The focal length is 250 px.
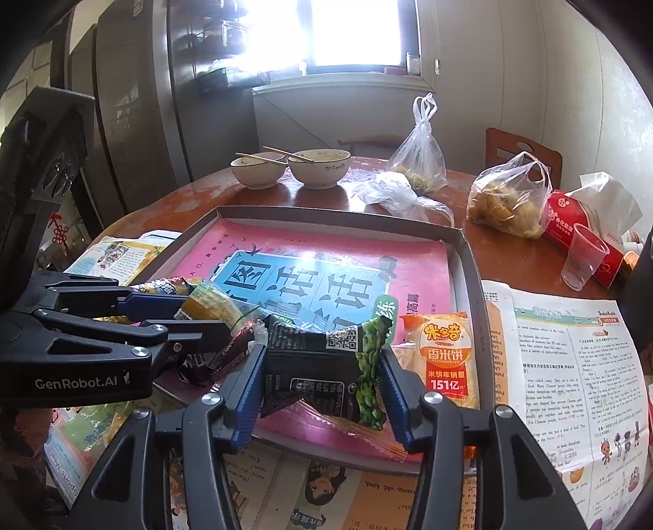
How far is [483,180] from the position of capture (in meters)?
0.319

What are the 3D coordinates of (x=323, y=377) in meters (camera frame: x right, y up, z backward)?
(0.000, -0.035, -0.090)

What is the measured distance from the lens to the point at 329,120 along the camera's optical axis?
3.487 ft

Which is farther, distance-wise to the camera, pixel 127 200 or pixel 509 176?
pixel 127 200

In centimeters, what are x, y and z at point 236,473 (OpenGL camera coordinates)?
(-5.4, -11.6, -11.5)

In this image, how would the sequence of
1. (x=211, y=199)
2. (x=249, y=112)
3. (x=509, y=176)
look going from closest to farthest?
1. (x=509, y=176)
2. (x=211, y=199)
3. (x=249, y=112)

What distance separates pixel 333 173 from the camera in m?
0.393

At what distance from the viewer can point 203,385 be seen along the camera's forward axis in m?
0.144

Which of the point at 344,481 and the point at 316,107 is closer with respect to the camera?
the point at 344,481

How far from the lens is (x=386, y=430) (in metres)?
0.105

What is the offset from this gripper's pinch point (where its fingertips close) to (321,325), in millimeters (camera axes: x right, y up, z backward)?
(-3, 6, -58)

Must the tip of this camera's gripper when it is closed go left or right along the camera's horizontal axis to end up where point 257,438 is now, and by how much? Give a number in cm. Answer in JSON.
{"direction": "left", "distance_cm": 3.4}

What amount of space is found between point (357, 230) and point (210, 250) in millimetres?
171

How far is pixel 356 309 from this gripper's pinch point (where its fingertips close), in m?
0.075

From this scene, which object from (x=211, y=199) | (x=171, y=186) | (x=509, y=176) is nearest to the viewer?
(x=509, y=176)

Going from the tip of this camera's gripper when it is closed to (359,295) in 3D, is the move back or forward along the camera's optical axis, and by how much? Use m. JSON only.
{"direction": "forward", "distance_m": 0.081}

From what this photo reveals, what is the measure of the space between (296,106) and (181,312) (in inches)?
50.89

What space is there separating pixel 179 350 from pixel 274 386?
54mm

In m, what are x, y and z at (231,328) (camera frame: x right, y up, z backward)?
(-0.058, -0.027, -0.147)

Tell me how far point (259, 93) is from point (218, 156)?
478 millimetres

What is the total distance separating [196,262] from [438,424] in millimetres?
273

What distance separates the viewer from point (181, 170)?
74.4 cm

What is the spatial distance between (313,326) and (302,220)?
143 mm

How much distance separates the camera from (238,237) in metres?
0.288

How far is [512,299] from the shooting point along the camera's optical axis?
0.660 ft

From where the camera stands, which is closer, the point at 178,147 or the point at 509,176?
the point at 509,176

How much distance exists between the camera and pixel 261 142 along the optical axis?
46.79 inches
